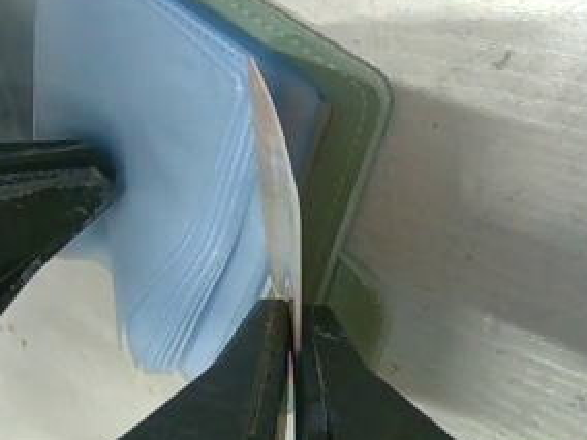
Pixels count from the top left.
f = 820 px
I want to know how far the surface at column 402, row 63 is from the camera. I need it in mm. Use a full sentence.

The surface at column 402, row 63 has a depth from the camera of 137 mm.

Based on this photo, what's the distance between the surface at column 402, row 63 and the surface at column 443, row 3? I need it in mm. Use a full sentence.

As the crow flies, the surface at column 402, row 63 to the surface at column 443, row 3 is 14 mm.

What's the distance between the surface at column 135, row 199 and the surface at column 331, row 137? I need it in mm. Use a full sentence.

As the crow flies, the surface at column 135, row 199 to the surface at column 331, row 137 is 64 mm.

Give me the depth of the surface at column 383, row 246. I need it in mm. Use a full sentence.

The camera is separated from the surface at column 383, row 246 by 160 mm.

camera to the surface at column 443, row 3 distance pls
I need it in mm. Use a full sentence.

The surface at column 443, row 3 lies at roughly 126 mm from the camera.

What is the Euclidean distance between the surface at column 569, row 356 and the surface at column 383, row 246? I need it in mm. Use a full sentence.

The actual distance between the surface at column 569, row 356 and the surface at column 383, row 246 is close to 40 mm.

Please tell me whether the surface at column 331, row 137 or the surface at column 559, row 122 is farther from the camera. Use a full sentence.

Between the surface at column 331, row 137 and the surface at column 559, row 122, the one lying at greater depth is the surface at column 331, row 137.

